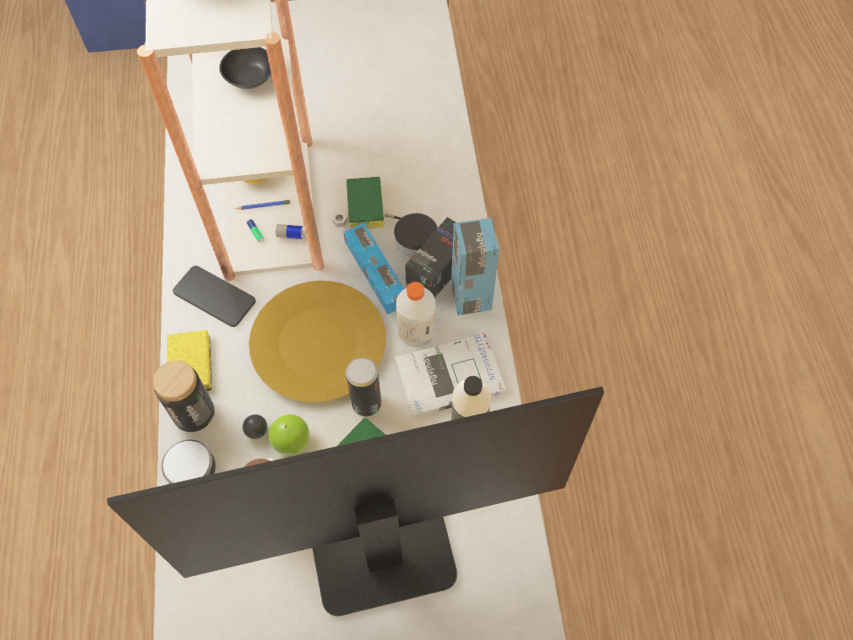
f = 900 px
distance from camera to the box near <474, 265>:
1.53 metres
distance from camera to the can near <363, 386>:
1.47 metres
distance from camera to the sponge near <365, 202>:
1.77 metres
